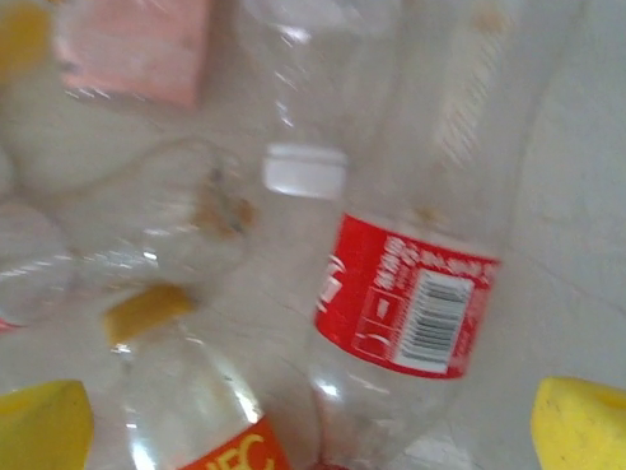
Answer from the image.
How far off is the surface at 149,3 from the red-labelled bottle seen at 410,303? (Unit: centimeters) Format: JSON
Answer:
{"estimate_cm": 14.6}
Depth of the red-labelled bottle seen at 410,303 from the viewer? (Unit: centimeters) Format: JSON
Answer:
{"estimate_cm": 16.7}
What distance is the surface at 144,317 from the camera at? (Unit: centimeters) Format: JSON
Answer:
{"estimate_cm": 21.7}
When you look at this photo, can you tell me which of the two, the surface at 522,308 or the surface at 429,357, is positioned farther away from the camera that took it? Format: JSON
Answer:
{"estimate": "surface at 522,308"}
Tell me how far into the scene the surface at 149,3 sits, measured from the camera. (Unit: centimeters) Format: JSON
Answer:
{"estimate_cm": 18.4}
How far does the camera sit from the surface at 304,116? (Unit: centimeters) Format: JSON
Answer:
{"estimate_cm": 20.5}
